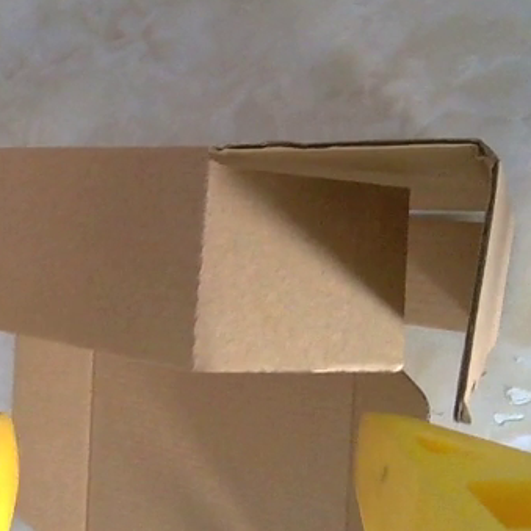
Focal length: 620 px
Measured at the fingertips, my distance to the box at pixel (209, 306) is 0.042 m.
